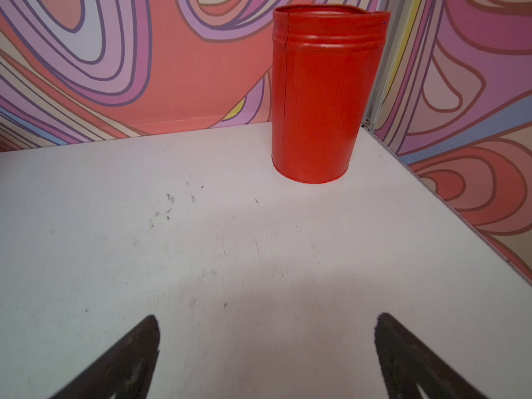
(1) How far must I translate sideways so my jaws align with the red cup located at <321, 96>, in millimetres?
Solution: Should be 49 mm to the right.
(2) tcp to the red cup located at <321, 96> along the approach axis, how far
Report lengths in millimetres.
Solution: It's 184 mm.
